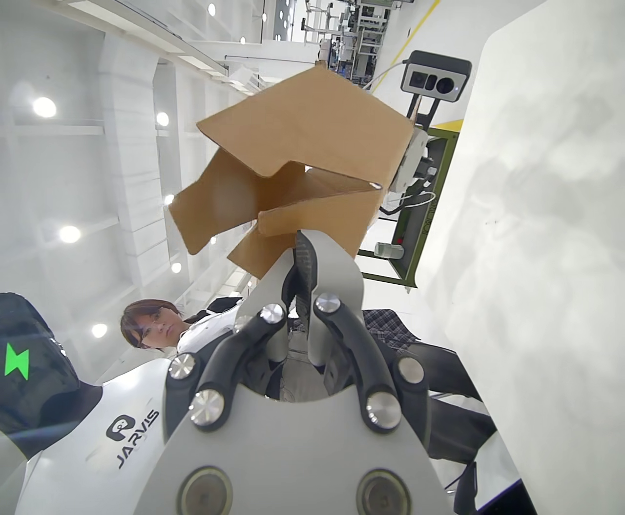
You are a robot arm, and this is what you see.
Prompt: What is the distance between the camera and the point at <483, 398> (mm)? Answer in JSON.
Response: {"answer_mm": 348}

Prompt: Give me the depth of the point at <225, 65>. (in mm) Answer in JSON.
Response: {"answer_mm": 4949}

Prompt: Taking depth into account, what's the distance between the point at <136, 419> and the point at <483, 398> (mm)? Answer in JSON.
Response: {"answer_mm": 516}

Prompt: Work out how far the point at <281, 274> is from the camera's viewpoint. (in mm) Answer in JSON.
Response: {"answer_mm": 104}

